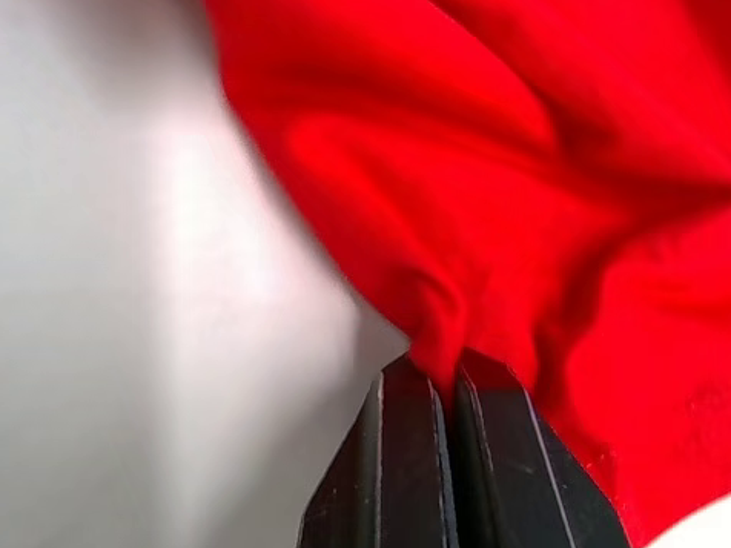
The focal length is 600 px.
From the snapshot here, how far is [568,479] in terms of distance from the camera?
6.3 centimetres

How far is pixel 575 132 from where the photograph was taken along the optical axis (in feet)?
0.34

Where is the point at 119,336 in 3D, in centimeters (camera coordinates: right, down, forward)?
(-3.6, 0.9, 9.0)

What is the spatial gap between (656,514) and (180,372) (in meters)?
0.08

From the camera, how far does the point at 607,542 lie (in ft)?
0.19

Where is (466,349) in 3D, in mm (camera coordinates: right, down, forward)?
(14, 10, 81)

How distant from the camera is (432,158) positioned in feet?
0.32

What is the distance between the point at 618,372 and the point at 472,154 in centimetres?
4.4

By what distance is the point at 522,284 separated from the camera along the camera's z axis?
0.10 m

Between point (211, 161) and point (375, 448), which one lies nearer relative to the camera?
point (375, 448)

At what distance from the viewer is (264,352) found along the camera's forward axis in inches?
3.76

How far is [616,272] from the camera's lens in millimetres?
99

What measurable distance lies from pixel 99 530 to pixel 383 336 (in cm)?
5.1

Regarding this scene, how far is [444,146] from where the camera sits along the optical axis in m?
0.10

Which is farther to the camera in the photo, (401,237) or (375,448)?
(401,237)

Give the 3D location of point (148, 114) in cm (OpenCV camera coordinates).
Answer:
(-3.5, -2.6, 10.0)

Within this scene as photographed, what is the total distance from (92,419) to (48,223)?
0.03 meters

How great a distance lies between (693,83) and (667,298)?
4.9cm

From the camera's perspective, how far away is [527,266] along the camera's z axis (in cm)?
10.0

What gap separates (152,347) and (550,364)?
2.42 inches

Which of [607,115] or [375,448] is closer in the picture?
[375,448]
